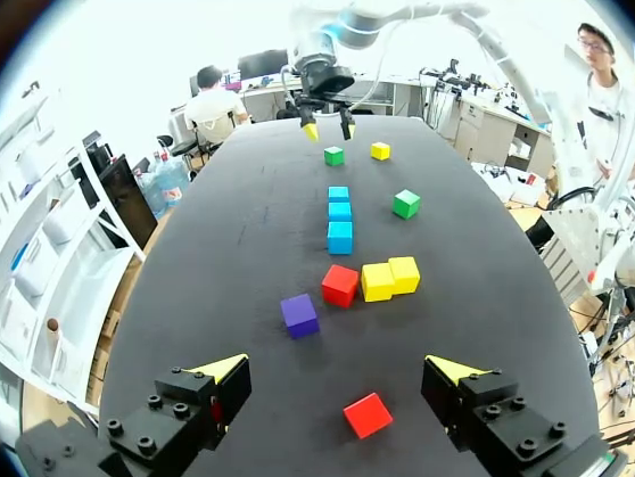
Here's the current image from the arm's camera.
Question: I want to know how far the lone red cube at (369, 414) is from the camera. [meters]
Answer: It's 0.166m away.

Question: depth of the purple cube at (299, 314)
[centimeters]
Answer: It's about 22.6cm away.

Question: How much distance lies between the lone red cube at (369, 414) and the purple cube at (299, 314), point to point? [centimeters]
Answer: Roughly 11.3cm.

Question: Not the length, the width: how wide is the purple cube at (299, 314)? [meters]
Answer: 0.030m, roughly.

